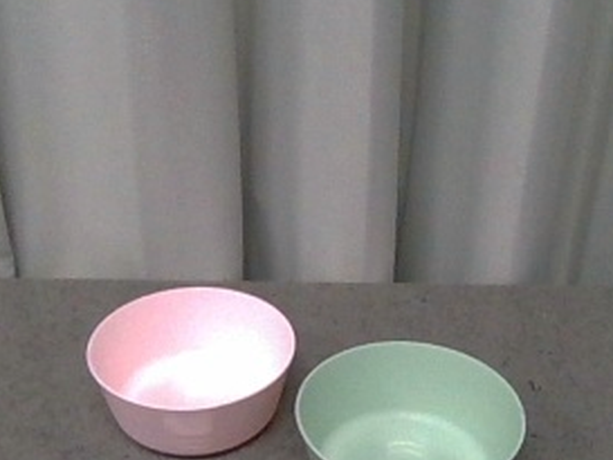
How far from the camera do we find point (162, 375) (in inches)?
22.05

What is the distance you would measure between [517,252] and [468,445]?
215 mm

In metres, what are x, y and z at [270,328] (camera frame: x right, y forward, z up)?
(-0.022, 0.551, -0.062)

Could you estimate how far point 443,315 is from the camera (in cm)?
63.6

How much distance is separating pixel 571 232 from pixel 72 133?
1.259 feet

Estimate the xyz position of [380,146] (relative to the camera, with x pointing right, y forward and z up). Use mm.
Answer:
(51, 623, 56)

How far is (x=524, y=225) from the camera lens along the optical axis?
66.1cm

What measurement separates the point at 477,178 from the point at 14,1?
340mm

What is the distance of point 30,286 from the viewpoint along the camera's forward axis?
2.171 ft

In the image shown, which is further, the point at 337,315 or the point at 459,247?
the point at 459,247

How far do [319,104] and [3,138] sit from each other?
22.6cm

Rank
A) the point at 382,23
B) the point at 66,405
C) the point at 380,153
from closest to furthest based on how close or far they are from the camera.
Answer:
the point at 66,405, the point at 382,23, the point at 380,153

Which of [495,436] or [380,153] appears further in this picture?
[380,153]

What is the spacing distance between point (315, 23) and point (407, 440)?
0.270 meters

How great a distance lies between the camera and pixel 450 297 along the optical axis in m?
0.659

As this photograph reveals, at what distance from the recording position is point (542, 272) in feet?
2.302

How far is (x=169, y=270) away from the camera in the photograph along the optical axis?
67.0 centimetres

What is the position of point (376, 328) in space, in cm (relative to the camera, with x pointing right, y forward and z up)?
(4.8, 62.0, -6.9)

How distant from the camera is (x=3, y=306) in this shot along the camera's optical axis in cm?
63.6

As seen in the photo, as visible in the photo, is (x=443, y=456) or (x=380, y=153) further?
(x=380, y=153)

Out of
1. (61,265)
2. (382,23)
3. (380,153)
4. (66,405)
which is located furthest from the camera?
(61,265)

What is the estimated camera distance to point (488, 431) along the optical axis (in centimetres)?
48.8

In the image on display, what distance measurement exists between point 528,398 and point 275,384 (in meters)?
0.167
